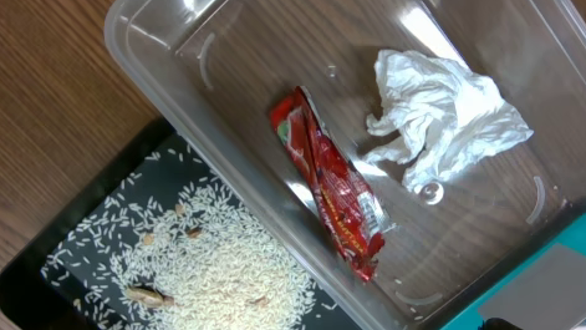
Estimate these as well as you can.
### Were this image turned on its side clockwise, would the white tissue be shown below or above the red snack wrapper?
below

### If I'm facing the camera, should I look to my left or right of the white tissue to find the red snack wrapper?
right

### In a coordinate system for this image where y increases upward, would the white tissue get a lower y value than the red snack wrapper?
no

